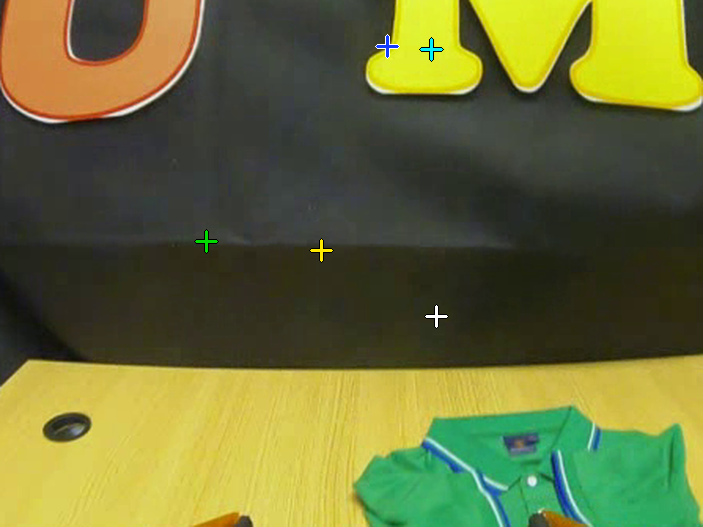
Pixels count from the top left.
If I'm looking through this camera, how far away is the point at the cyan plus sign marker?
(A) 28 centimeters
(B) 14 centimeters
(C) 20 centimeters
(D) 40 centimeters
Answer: (D)
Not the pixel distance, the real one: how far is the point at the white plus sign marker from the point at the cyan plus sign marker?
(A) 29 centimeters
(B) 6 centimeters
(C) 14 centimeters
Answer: (A)
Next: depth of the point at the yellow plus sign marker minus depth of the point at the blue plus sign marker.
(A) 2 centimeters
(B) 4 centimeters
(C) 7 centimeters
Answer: (C)
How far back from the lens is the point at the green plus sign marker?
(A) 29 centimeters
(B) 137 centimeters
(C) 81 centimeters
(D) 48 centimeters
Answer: (D)
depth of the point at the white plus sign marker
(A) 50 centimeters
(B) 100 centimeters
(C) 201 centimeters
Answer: (A)
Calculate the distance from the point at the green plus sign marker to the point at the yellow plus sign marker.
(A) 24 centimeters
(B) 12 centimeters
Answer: (B)
